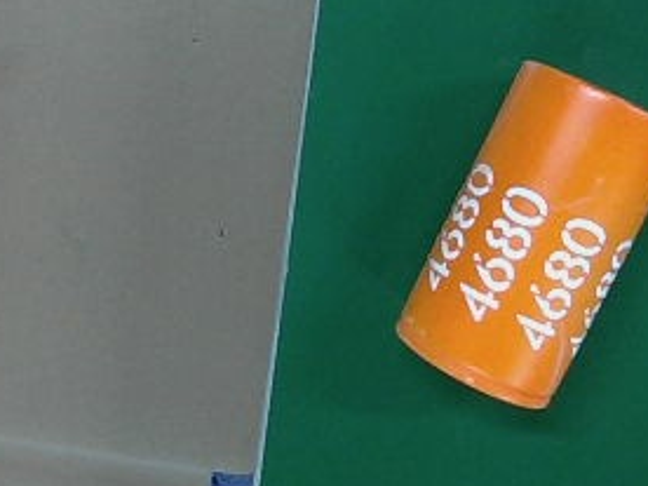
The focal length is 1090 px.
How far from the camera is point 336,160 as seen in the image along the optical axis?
0.30 m

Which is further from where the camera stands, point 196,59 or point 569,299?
point 196,59

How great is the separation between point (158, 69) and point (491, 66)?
13.3 centimetres

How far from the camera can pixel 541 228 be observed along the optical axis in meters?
0.27

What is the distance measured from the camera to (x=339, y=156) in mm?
300

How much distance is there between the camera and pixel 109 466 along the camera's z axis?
1.320ft

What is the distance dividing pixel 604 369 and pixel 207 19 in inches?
6.97

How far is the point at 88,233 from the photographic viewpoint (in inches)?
15.28

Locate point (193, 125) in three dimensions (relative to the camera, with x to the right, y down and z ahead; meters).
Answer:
(-0.045, -0.041, 0.379)

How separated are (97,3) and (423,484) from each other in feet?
0.64

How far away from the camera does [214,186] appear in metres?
0.38

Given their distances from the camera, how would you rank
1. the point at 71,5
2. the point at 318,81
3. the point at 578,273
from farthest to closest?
the point at 71,5, the point at 318,81, the point at 578,273

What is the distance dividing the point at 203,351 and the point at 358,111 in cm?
13.2

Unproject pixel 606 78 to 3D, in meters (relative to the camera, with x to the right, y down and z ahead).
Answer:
(0.077, -0.045, 0.291)

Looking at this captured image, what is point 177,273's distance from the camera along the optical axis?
0.39 metres

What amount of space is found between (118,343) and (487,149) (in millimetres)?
171

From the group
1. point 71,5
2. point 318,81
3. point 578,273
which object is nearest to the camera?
point 578,273

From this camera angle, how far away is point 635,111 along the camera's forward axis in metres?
0.27

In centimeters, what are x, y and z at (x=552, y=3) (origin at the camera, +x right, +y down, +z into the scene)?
(6.2, -6.5, 28.9)

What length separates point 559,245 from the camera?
27.2 cm

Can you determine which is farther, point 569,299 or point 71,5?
point 71,5

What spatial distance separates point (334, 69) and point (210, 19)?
0.09 metres
